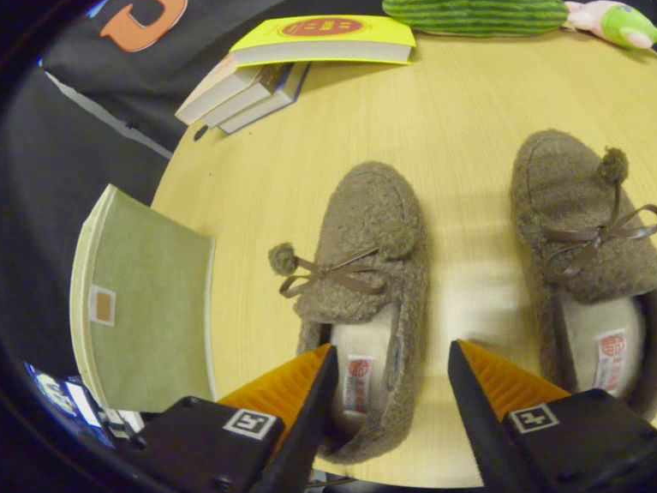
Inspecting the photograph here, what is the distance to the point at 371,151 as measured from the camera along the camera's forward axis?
29.0cm

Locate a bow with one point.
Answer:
[364,284]

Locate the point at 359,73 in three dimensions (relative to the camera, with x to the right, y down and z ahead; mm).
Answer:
(32, -317, 369)

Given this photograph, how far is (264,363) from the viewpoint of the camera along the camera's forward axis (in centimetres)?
27.2

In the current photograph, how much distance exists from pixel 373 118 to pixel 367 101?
0.153 feet

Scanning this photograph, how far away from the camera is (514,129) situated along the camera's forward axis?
20.7 centimetres

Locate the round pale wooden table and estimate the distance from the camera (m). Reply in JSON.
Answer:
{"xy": [465, 121], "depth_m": 0.240}

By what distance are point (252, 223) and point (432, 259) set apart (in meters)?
0.23

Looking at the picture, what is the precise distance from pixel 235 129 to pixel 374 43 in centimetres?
30.9

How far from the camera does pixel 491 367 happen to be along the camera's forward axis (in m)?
0.10

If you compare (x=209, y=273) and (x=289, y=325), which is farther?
(x=209, y=273)

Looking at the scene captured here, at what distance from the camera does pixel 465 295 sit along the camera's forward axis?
0.626ft

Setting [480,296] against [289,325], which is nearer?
[480,296]

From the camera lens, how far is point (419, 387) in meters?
0.18

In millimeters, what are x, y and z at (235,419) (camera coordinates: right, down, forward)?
(-34, 64, 72)

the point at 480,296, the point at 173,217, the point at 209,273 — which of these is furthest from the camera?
the point at 173,217

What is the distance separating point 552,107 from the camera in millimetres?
187

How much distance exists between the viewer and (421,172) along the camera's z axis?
0.25 meters

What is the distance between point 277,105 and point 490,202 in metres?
0.39
